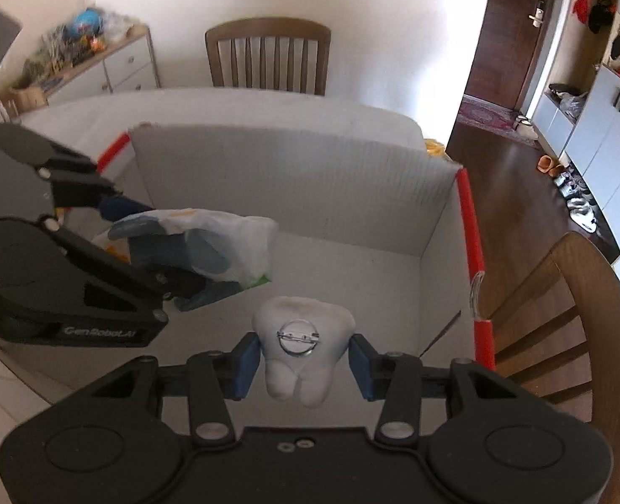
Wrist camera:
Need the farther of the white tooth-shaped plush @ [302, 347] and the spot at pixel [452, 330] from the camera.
the spot at pixel [452, 330]
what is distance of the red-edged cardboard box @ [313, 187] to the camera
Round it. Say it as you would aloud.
twenty-five centimetres
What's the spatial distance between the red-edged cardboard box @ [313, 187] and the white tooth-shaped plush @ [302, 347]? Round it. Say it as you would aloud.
fifteen centimetres
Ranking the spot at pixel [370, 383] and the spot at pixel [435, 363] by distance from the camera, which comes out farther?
the spot at pixel [435, 363]
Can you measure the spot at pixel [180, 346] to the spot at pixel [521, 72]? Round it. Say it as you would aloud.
three hundred eleven centimetres
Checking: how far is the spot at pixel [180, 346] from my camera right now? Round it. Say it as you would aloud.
twenty-two centimetres
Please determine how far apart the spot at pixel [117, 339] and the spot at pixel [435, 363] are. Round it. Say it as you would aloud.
eighteen centimetres
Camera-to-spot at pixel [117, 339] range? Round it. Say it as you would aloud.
ten centimetres
